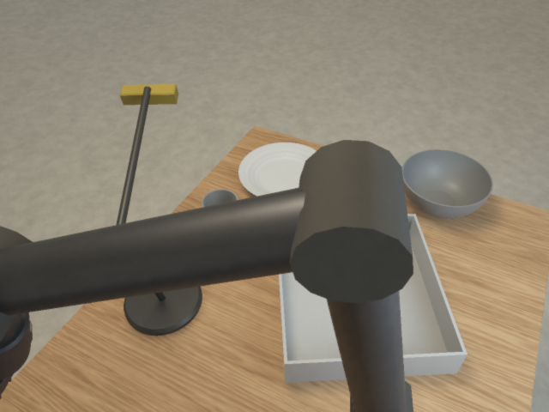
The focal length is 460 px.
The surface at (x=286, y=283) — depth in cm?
85.5 cm
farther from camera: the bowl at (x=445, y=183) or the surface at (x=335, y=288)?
the bowl at (x=445, y=183)
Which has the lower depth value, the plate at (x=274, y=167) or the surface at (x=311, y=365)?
the surface at (x=311, y=365)
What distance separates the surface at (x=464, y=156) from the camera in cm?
99.6 cm
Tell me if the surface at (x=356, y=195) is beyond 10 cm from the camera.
yes
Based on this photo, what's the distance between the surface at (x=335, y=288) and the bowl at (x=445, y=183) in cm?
82.8 cm
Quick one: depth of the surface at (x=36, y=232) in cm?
206.0 cm
